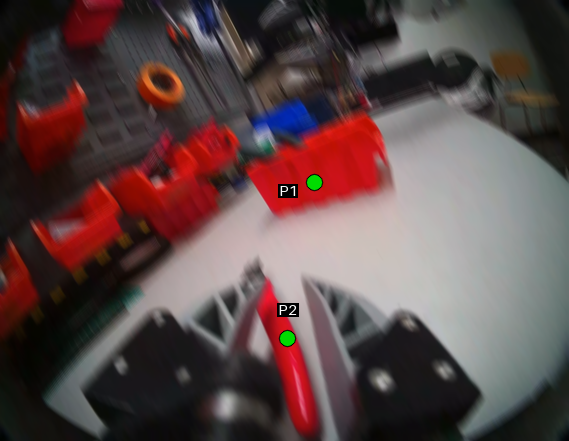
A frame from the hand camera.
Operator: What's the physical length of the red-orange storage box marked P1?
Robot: Approximately 15.0cm
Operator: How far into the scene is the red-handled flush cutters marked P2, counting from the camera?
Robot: Approximately 10.7cm
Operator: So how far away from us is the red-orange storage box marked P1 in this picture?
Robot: Approximately 24.9cm
